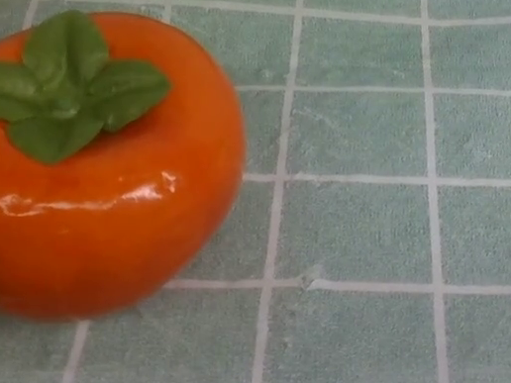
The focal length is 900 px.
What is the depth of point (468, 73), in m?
0.32
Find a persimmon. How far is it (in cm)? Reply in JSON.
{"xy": [68, 163], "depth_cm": 21.2}
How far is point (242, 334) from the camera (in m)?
0.24
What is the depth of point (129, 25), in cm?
25.4
